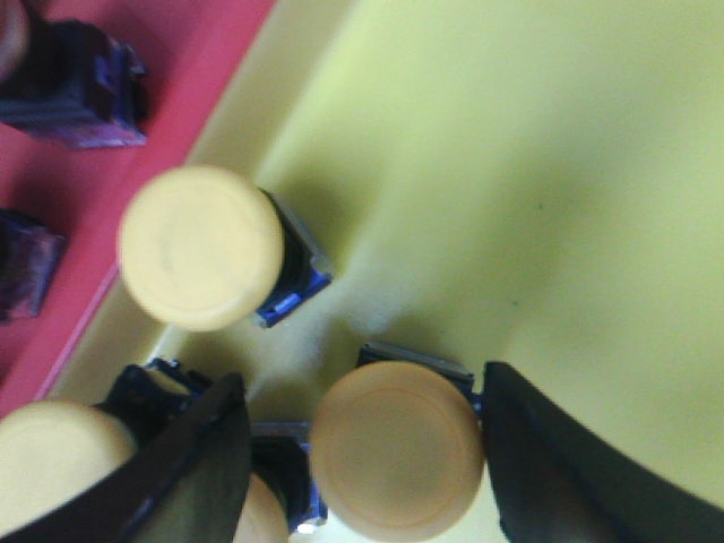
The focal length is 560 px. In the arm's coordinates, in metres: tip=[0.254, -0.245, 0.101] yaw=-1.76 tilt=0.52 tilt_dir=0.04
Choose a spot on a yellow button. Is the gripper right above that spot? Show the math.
Yellow button: at (201, 234)
Spot straight below the gripper: (373, 411)
Offset right in the image ≈ -0.038 m
Offset up in the image ≈ 0.040 m
Image right, in the arm's axes = (cos(yaw), sin(yaw)) = (cos(-1.76), sin(-1.76)) = (-0.188, -0.982)
Image up, in the arm's axes = (-sin(yaw), cos(yaw)) = (0.982, -0.188)
Move = offset right × image right + offset up × image up = -0.038 × (-0.188, -0.982) + 0.040 × (0.982, -0.188) = (0.046, 0.030) m
Target = tip + move = (0.254, -0.245) + (0.046, 0.030) = (0.300, -0.215) m
Length of the move = √(0.046² + 0.030²) = 0.055 m
Lined up (within 0.02 m)? 0.055 ≥ 0.02, so no
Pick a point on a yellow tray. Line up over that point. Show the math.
Yellow tray: at (501, 169)
Spot straight below the gripper: (373, 411)
Offset right in the image ≈ 0.038 m
Offset up in the image ≈ 0.072 m
Image right, in the arm's axes = (cos(yaw), sin(yaw)) = (cos(-1.76), sin(-1.76)) = (-0.188, -0.982)
Image up, in the arm's axes = (-sin(yaw), cos(yaw)) = (0.982, -0.188)
Move = offset right × image right + offset up × image up = 0.038 × (-0.188, -0.982) + 0.072 × (0.982, -0.188) = (0.064, -0.051) m
Target = tip + move = (0.254, -0.245) + (0.064, -0.051) = (0.318, -0.296) m
Length of the move = √(0.064² + (-0.051)²) = 0.082 m
Lined up to begin with (within 0.02 m)? 0.082 ≥ 0.02, so no
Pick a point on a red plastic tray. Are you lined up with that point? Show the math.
Red plastic tray: at (209, 42)
Spot straight below the gripper: (373, 411)
Offset right in the image ≈ -0.053 m
Offset up in the image ≈ 0.108 m
Image right, in the arm's axes = (cos(yaw), sin(yaw)) = (cos(-1.76), sin(-1.76)) = (-0.188, -0.982)
Image up, in the arm's axes = (-sin(yaw), cos(yaw)) = (0.982, -0.188)
Move = offset right × image right + offset up × image up = -0.053 × (-0.188, -0.982) + 0.108 × (0.982, -0.188) = (0.116, 0.032) m
Target = tip + move = (0.254, -0.245) + (0.116, 0.032) = (0.370, -0.213) m
Length of the move = √(0.116² + 0.032²) = 0.120 m
Lined up (within 0.02 m)? 0.120 ≥ 0.02, so no
